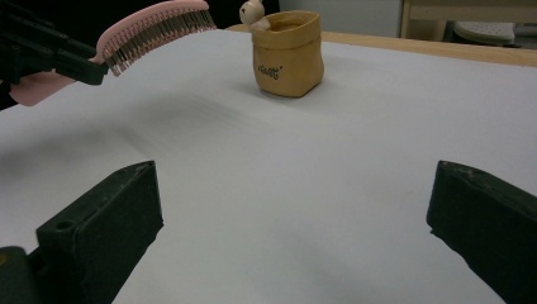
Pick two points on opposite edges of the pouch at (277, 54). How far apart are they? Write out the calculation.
Physical size ≈ 7.5 cm
Edge pixels: (254, 57), (320, 51)
Size in the image = sqrt((320 - 254)^2 + (57 - 51)^2) = 66 px
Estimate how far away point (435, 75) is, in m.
0.30
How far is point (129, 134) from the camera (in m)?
0.33
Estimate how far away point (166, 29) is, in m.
0.27
